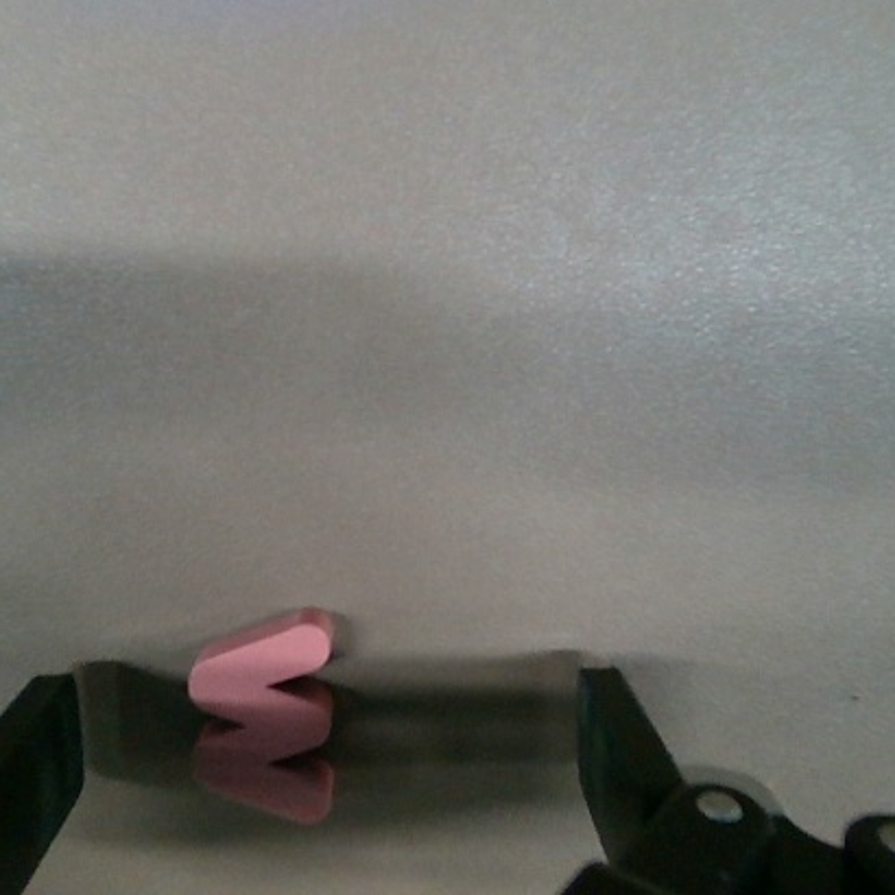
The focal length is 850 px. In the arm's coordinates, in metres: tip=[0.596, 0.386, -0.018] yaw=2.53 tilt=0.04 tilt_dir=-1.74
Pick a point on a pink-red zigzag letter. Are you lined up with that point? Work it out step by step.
Pink-red zigzag letter: at (263, 688)
Going straight down, the gripper lands at: (331, 682)
Gap right in the image: about -0.009 m
Gap up in the image: about 0.008 m
Image right, in the arm's axes = (cos(yaw), sin(yaw)) = (cos(2.53), sin(2.53)) = (-0.819, 0.574)
Image up, in the arm's axes = (-sin(yaw), cos(yaw)) = (-0.574, -0.819)
Move = gap right * image right + gap up * image up = -0.009 * (-0.819, 0.574) + 0.008 * (-0.574, -0.819) = (0.003, -0.012) m
New position = tip + move = (0.596, 0.386) + (0.003, -0.012) = (0.599, 0.374) m
Length of the move = sqrt(0.003^2 + (-0.012)^2) = 0.012 m
Lined up (within 0.02 m)? 0.012 < 0.02, so yes
